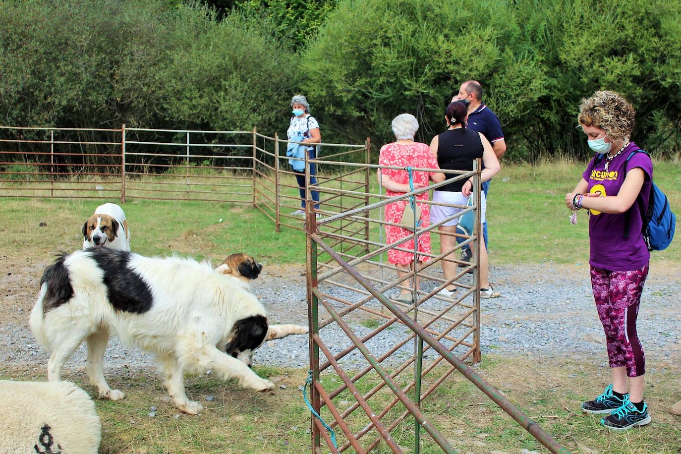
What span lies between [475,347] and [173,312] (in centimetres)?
238

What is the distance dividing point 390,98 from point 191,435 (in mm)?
13707

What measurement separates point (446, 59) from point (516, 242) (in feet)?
24.8

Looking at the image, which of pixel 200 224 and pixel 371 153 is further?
pixel 371 153

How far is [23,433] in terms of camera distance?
345cm

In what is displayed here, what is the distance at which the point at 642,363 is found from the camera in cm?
396

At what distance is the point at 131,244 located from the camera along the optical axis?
362 inches

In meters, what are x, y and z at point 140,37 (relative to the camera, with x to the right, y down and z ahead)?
(-5.22, -4.94, 16.92)

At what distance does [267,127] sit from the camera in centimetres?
1800

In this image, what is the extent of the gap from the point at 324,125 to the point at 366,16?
3.61 meters

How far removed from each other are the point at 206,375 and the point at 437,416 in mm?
1888

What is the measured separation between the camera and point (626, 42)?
15875mm

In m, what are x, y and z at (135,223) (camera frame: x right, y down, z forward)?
(-3.41, -0.06, 10.77)

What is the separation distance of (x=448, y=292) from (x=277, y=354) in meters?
2.18

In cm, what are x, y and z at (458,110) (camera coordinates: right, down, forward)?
(111, -110, 612)

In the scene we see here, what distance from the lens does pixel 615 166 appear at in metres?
3.87

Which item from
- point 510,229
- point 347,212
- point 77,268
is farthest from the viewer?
point 510,229

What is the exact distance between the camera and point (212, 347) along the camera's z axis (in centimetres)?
445

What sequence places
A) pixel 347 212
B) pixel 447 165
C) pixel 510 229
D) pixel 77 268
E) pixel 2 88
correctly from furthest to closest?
pixel 2 88 → pixel 510 229 → pixel 447 165 → pixel 77 268 → pixel 347 212

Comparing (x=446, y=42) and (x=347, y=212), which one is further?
(x=446, y=42)

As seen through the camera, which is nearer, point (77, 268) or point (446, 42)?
point (77, 268)

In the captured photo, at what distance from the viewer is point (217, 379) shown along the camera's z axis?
16.7ft

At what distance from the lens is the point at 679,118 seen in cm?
1719
